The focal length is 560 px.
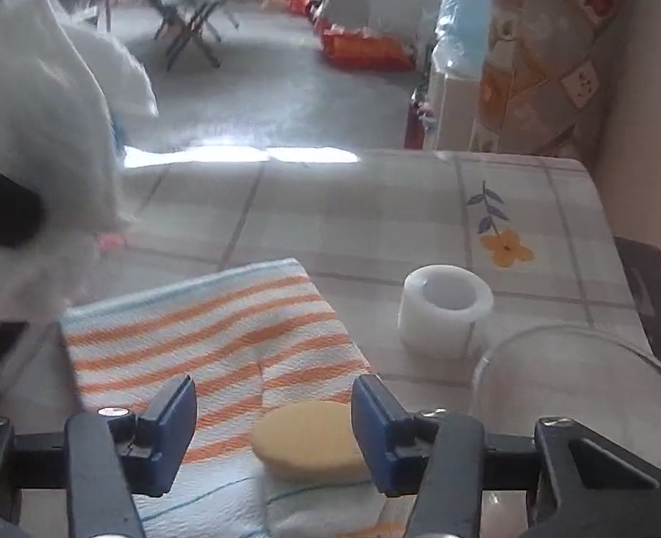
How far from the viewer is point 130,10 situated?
9.762 ft

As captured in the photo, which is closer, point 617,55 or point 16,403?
point 16,403

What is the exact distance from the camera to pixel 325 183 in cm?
38.4

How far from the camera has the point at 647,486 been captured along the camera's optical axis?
0.069m

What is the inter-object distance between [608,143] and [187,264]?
0.695 meters

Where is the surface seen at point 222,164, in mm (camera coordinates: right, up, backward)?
(-79, 77, -404)

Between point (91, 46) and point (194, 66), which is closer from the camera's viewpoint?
point (91, 46)

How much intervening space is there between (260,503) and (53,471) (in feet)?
0.380

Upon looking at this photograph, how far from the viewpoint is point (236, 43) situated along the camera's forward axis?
8.257 feet

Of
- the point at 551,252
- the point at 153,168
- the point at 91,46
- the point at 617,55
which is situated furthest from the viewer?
the point at 617,55

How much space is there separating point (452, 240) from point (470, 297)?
7.4 centimetres

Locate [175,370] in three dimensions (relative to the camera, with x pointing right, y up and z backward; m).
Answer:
(-0.070, -0.046, -0.244)

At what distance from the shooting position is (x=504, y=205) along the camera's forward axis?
36.7 centimetres

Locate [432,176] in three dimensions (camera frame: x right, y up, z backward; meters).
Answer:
(0.073, 0.065, -0.392)

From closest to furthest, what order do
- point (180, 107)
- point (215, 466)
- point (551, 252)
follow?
point (215, 466) → point (551, 252) → point (180, 107)

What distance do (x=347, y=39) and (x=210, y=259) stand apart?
216.1cm

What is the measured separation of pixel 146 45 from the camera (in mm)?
2421

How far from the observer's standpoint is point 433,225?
13.78 inches

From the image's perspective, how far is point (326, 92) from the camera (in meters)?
1.950

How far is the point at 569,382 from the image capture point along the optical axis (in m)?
0.159

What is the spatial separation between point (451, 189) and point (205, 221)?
168 mm

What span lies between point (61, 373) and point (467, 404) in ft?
0.602

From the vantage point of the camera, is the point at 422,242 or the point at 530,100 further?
the point at 530,100
